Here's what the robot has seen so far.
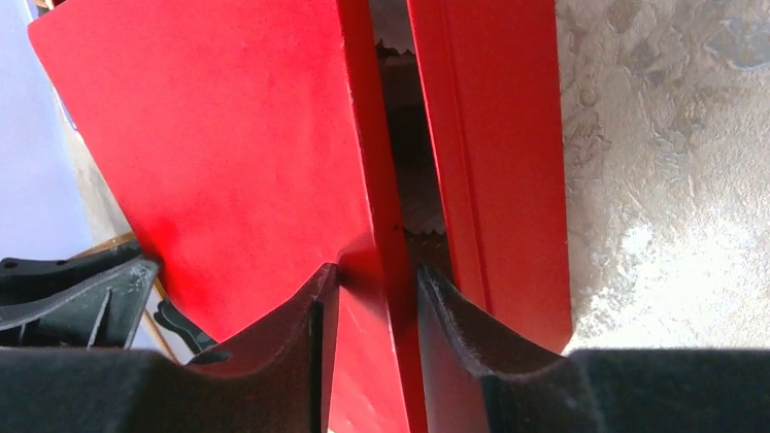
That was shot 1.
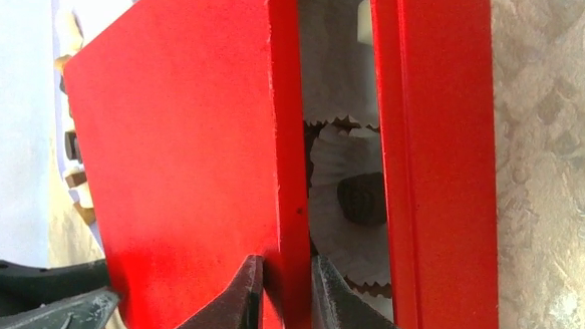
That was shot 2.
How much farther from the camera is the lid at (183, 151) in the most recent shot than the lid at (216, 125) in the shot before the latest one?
2.4 centimeters
